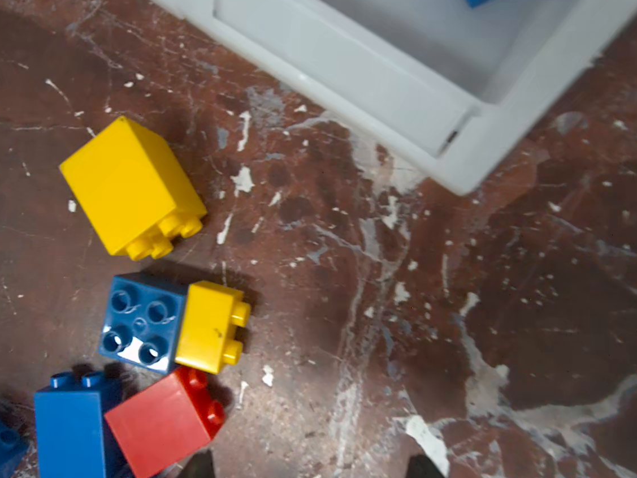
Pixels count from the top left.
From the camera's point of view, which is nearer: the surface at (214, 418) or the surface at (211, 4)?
The surface at (211, 4)
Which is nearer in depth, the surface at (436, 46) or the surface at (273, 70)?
The surface at (273, 70)
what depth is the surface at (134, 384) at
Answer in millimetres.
Approx. 174 mm
